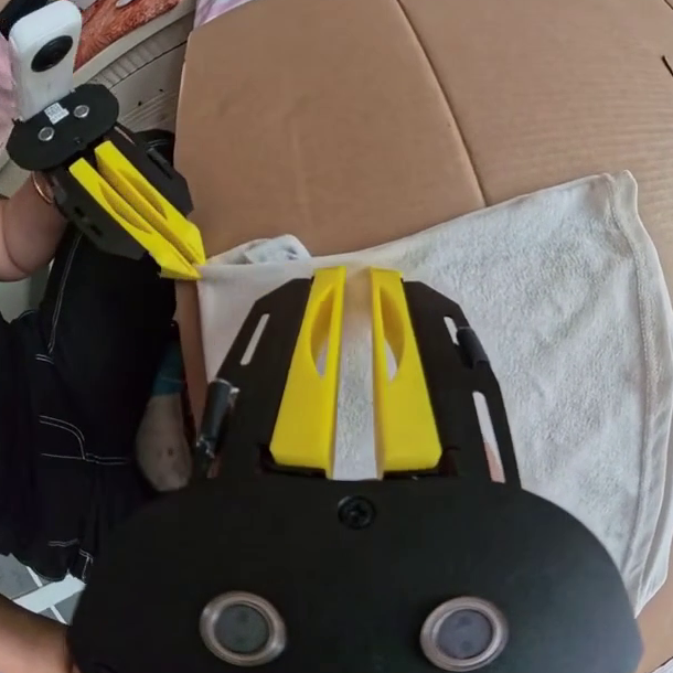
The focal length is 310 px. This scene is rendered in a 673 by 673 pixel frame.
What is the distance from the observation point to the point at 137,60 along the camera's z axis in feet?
1.77

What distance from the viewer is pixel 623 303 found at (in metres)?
0.20

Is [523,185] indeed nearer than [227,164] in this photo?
Yes

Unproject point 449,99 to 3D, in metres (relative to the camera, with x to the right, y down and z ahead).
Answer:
(0.116, -0.238, 0.239)

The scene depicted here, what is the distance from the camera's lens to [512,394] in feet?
0.75

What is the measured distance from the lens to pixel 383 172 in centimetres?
25.8

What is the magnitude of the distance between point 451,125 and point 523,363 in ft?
0.77

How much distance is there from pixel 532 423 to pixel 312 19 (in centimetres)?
53.4

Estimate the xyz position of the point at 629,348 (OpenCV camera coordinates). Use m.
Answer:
(0.256, 0.025, 0.198)

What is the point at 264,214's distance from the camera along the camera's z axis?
0.28 m

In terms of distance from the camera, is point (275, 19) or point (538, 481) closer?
point (538, 481)

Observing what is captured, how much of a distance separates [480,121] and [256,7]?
0.40 metres

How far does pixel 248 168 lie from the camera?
28.7 centimetres

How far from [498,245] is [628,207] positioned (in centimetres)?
14.9

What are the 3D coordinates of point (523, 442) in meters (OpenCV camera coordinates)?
(0.154, 0.097, 0.228)

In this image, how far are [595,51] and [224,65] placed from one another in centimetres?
51.4

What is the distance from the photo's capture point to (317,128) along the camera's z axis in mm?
270

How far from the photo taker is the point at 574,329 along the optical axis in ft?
0.69

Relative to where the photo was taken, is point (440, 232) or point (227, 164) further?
point (227, 164)

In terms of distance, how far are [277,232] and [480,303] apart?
0.20 metres

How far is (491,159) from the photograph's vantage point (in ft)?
0.77
